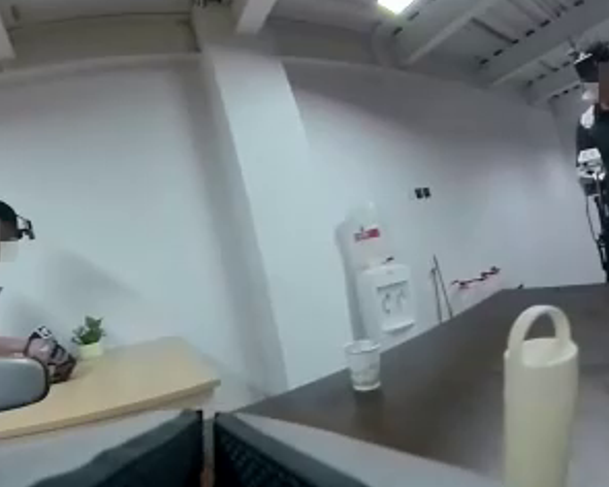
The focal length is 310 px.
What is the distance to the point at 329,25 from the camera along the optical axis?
256.2 cm

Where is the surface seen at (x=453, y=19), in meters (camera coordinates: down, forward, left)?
(-1.874, 2.421, -1.365)

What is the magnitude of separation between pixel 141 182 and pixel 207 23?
46.99 inches

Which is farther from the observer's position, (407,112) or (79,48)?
(407,112)

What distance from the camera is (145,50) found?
5.541ft

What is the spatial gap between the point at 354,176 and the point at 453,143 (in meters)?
1.48

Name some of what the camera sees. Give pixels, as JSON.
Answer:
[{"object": "bottle", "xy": [541, 409]}]

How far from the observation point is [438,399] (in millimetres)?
515

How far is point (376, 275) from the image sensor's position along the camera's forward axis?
2042mm

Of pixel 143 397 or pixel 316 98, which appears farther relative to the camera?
pixel 316 98

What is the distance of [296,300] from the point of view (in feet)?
5.82

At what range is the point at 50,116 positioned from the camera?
1.38 m

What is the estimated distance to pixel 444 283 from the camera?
9.195ft

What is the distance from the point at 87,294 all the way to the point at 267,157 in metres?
1.30

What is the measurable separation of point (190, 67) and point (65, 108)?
895 millimetres

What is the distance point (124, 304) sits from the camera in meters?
1.48

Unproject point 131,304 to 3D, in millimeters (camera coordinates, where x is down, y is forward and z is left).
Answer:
(334, 1500, 936)

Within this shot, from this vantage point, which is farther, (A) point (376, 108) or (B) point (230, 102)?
(A) point (376, 108)
